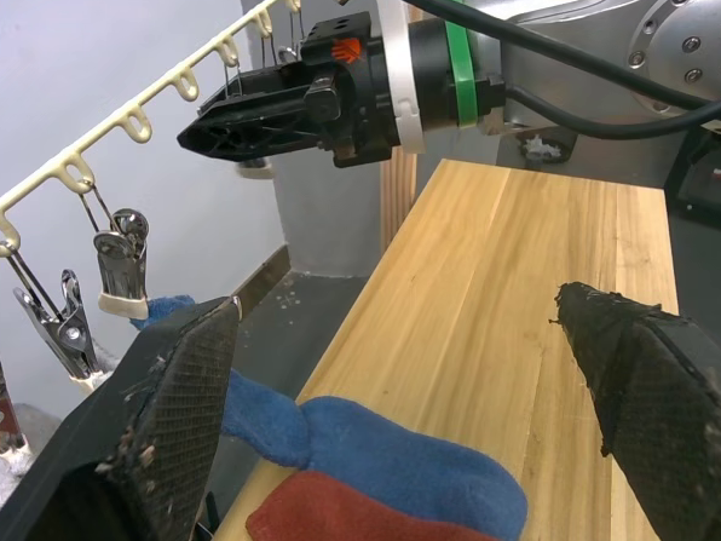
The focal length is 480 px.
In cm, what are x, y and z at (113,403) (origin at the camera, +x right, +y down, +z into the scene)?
(-3.3, 1.8, 6.4)

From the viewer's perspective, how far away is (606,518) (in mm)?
297

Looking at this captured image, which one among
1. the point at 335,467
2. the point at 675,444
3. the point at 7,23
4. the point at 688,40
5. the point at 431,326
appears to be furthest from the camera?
the point at 7,23

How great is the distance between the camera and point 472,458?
0.307 meters

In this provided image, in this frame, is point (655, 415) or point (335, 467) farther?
point (335, 467)

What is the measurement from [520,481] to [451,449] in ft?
0.181

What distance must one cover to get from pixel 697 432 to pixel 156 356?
0.078 m

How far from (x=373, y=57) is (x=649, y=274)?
1.246 ft

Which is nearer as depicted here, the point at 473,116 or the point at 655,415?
the point at 655,415

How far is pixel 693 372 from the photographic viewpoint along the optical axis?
6.5 centimetres

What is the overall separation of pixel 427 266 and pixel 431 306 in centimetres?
5.2

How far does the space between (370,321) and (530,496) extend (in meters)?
0.197

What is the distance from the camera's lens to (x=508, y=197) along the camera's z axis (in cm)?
55.4

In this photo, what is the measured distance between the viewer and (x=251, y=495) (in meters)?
0.299

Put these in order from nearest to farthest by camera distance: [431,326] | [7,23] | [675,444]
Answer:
1. [675,444]
2. [431,326]
3. [7,23]

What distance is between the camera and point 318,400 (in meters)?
0.344

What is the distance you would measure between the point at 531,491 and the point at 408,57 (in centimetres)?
28.1

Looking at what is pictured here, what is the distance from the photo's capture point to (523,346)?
15.94 inches

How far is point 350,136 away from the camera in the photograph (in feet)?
0.651

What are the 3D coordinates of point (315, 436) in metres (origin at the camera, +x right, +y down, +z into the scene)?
(-0.031, 0.111, 0.320)

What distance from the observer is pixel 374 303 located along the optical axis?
1.499 ft

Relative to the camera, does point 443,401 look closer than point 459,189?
Yes

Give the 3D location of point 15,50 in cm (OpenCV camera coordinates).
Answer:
(-52.9, -33.8, 72.6)
